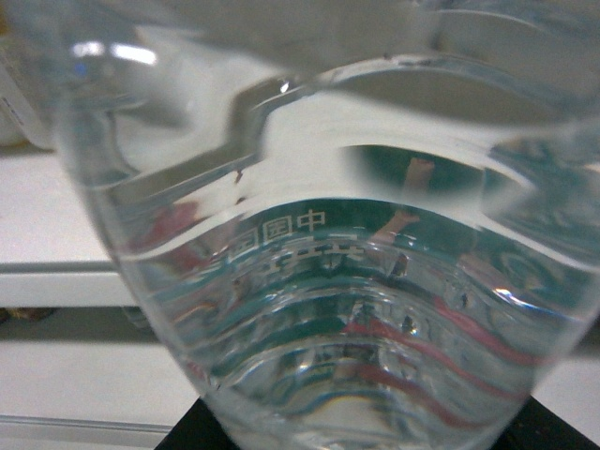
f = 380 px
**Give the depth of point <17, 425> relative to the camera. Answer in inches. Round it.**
Its depth is about 20in.

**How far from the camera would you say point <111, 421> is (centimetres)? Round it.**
Roughly 48cm from the viewpoint.

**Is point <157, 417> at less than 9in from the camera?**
Nope.

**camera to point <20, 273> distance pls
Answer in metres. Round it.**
The depth is 0.27m.

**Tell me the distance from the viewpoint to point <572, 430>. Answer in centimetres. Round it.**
Maybe 6cm.

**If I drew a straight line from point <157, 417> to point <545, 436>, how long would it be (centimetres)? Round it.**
~52cm

